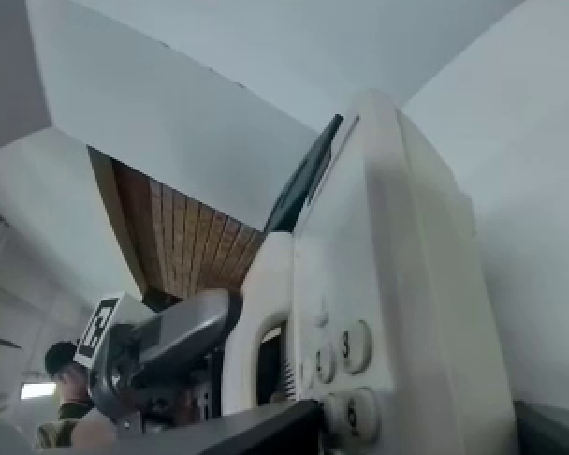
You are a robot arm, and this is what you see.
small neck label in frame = No.
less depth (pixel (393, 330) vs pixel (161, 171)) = Pixel (393, 330).
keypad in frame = Yes.
